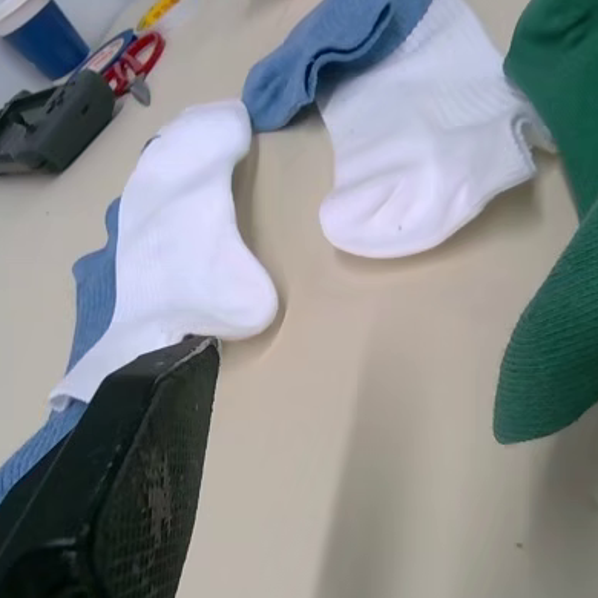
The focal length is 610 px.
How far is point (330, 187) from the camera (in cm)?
24.8
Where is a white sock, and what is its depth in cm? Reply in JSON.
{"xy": [189, 275], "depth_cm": 24.7}
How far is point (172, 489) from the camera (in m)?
0.075
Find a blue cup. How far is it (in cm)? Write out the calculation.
Position in the image: (28, 20)
Edge pixels: (18, 49), (64, 16)
Apparent span = sqrt((64 - 18)^2 + (49 - 16)^2) = 57 px
Physical span: about 6.0 cm
Depth = focal length * physical span / apparent span = 610 * 6.0 / 57 = 64.2 cm
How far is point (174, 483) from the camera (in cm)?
7.6
